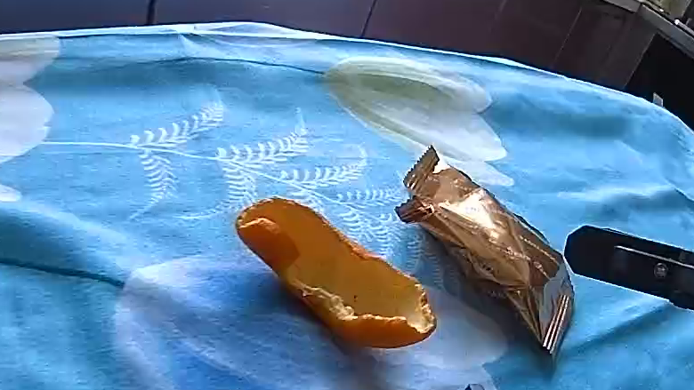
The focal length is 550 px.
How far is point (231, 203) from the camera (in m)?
0.227
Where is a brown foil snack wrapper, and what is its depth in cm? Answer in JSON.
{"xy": [499, 250], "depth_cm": 22.8}
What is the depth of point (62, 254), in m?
0.175
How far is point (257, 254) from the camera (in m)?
0.198
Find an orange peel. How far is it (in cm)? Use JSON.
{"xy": [370, 302], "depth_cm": 18.7}
